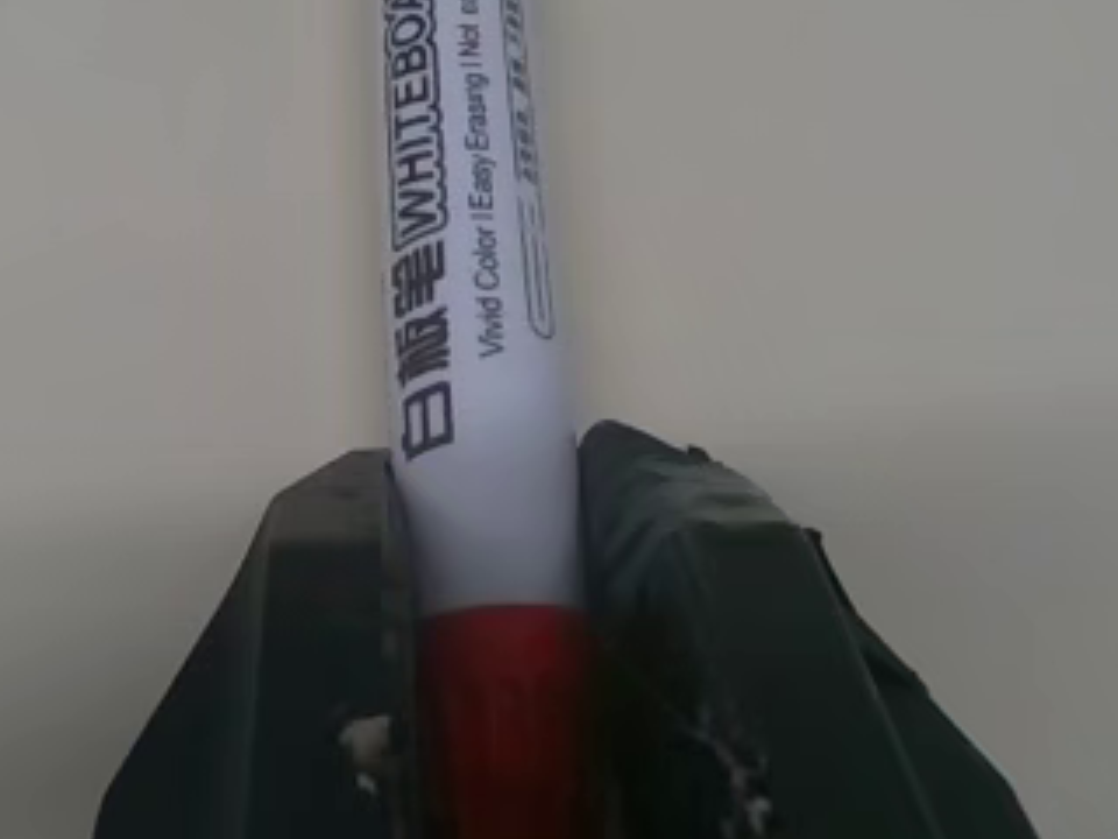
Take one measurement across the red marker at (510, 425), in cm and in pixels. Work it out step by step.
True size: about 1.3 cm
Endpoints: (394, 434), (575, 421)
Apparent size = sqrt((575 - 394)^2 + (434 - 421)^2) = 181 px
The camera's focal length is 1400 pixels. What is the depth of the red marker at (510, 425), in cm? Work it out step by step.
Distance = focal length * true size / apparent size = 1400 * 1.3 / 181 = 10.1 cm
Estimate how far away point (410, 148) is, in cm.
10.7
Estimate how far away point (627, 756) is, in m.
0.081
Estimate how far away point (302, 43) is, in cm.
13.4
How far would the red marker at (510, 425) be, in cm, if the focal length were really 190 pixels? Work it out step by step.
Distance = focal length * true size / apparent size = 190 * 1.3 / 181 = 1.4 cm
